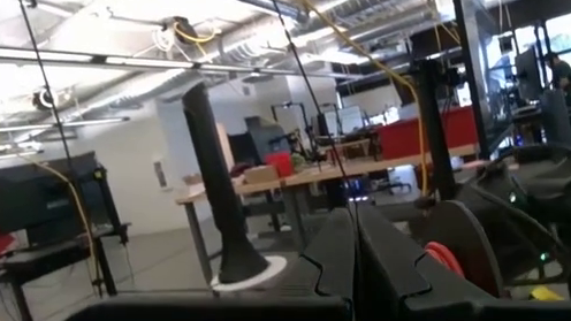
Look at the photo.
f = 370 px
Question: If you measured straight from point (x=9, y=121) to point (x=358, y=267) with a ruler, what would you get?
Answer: around 5.95 metres

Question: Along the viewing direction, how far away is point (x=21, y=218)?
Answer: around 2.21 metres

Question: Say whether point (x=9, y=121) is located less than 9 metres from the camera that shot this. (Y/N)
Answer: Y

